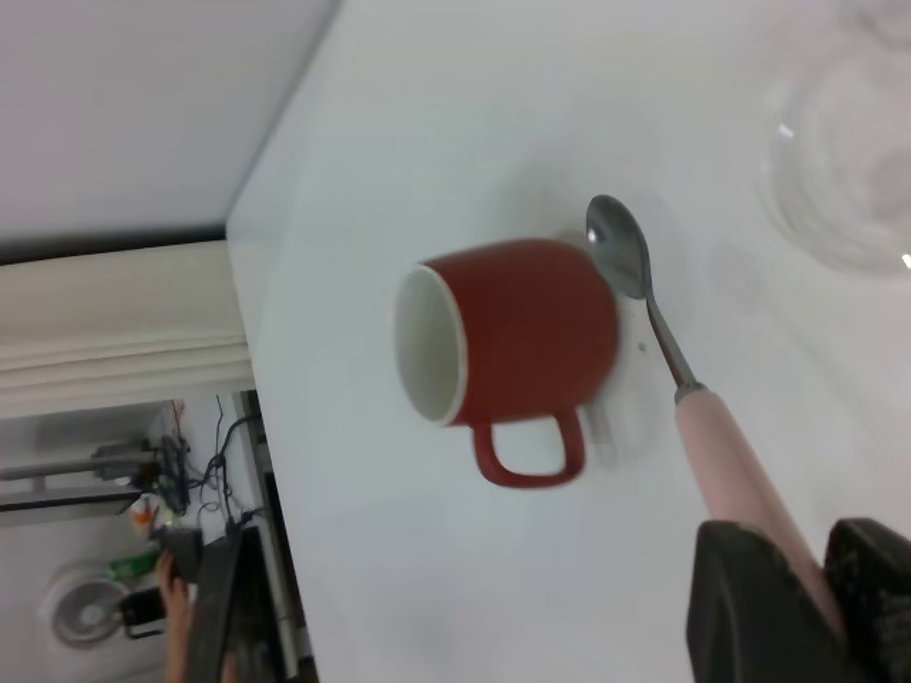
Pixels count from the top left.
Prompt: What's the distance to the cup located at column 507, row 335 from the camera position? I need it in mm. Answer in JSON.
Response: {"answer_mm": 379}

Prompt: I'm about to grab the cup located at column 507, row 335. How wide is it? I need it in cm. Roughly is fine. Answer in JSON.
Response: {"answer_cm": 11}

